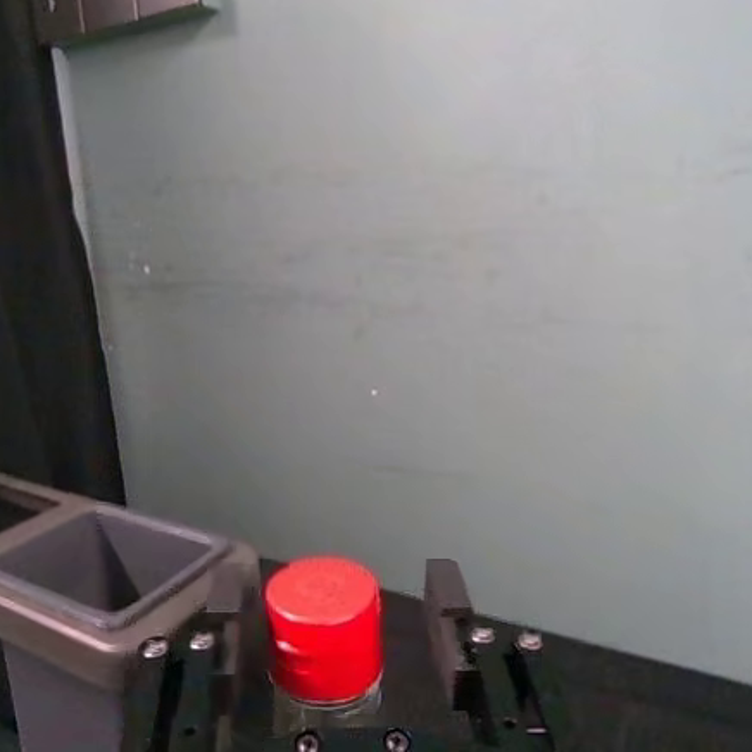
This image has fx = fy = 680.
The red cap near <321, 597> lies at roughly 14.8 cm from the camera.
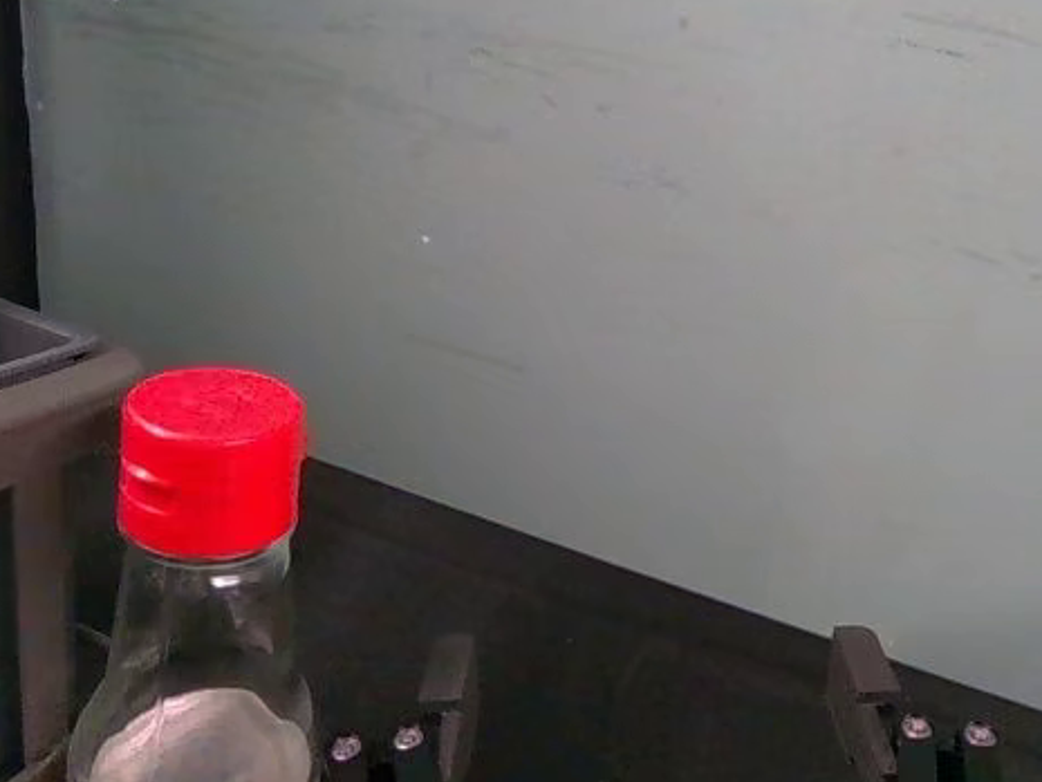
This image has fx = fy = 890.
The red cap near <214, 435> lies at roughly 13.9 cm from the camera.
